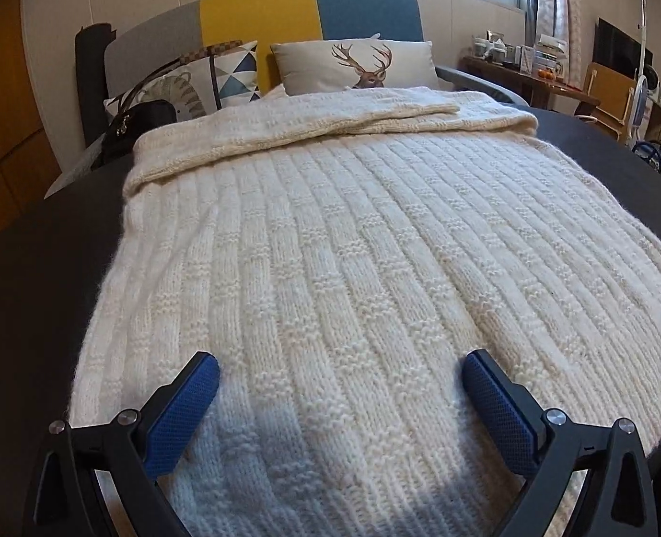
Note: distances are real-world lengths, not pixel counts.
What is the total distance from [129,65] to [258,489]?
44.10 inches

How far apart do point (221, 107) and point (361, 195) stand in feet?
2.329

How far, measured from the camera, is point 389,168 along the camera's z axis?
20.9cm

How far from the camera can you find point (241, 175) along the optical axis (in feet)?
0.723

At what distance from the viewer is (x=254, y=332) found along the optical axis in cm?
12.2

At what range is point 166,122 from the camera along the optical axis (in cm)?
60.1

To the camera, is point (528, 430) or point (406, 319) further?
point (406, 319)

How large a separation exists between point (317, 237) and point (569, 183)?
221 millimetres

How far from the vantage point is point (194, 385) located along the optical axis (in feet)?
0.300

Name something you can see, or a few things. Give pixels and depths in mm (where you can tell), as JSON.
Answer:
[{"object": "deer cushion", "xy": [358, 66], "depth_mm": 699}, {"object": "sofa", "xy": [305, 13]}, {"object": "black handbag", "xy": [137, 128], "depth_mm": 583}, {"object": "dark round table", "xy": [32, 262]}, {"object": "cream ribbed knit garment", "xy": [343, 262], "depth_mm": 142}, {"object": "patterned cushion", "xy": [190, 80], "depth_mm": 629}]

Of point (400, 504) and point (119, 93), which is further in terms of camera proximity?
point (119, 93)

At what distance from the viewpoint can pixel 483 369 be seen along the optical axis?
0.301 feet

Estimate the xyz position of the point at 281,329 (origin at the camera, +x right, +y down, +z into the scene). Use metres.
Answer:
(-0.021, 0.026, 0.123)

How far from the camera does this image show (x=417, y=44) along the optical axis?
723 mm

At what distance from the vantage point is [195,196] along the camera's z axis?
205 mm

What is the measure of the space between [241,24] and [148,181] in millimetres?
799

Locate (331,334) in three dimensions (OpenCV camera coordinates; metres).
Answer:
(0.000, 0.027, 0.120)
